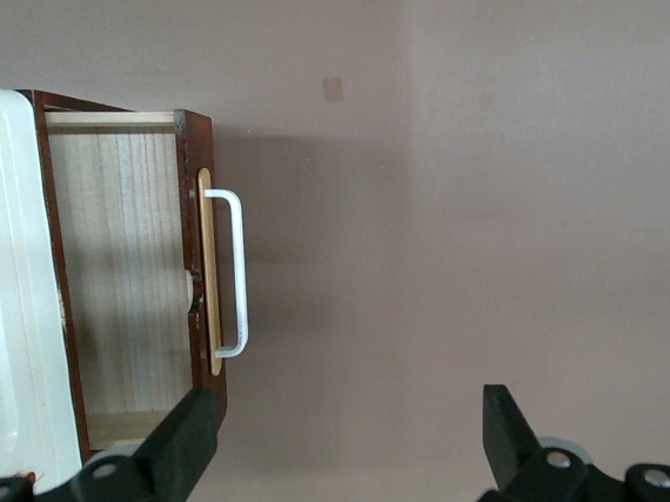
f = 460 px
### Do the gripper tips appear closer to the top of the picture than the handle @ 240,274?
No.

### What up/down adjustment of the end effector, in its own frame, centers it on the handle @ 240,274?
Move the gripper 4.1cm down.

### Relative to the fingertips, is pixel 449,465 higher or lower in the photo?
Pixel 449,465 is lower in the photo.

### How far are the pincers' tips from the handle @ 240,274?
30.9cm, roughly.

